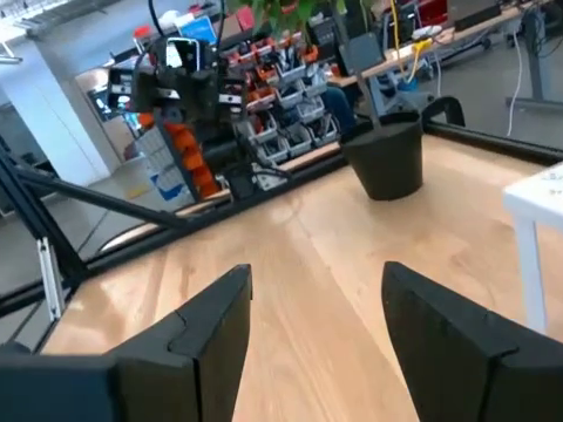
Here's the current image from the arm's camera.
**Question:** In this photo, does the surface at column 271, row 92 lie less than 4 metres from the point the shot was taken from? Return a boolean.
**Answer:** True

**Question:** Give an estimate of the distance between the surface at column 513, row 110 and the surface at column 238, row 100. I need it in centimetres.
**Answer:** 298.0

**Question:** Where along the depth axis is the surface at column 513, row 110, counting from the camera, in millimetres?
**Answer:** 2820

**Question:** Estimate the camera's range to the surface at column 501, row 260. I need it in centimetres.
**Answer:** 35.9

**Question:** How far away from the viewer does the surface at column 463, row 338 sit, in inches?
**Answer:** 2.6

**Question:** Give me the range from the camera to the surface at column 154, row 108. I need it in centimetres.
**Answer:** 49.3

